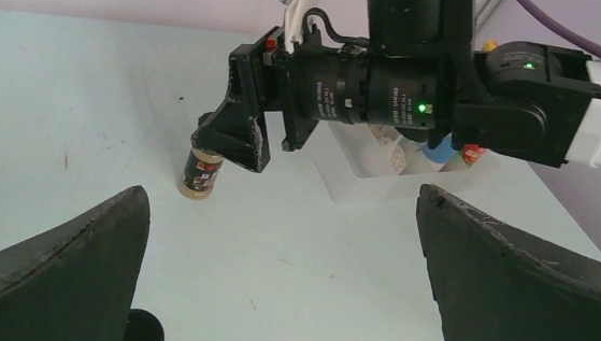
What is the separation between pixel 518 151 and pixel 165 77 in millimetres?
483

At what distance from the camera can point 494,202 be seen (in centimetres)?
75.7

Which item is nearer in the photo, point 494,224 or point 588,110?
point 494,224

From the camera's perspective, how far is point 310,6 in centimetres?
33.6

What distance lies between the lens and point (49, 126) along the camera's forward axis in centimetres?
50.8

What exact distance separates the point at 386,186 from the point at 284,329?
0.243 meters

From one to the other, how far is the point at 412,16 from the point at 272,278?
0.319m

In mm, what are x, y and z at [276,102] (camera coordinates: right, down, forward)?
(-18, -53, 354)

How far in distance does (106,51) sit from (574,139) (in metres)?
0.568

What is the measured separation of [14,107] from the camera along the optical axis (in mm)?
505

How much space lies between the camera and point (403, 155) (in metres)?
0.660

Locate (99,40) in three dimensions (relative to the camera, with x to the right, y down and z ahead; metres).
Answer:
(-0.283, -0.183, 0.629)

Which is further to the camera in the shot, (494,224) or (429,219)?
(429,219)

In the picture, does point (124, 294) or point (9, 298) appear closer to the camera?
point (9, 298)

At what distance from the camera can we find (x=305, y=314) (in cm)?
49.2

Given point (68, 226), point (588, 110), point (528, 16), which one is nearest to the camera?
point (68, 226)

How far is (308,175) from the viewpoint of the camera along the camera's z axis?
62.4 centimetres

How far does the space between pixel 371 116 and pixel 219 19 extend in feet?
1.639

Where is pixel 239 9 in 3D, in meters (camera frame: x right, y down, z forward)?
(-0.102, -0.268, 0.749)

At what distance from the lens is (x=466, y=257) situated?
0.111 m

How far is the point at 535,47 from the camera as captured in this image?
323mm

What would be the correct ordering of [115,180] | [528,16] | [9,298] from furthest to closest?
1. [528,16]
2. [115,180]
3. [9,298]

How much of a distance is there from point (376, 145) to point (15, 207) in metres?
0.444
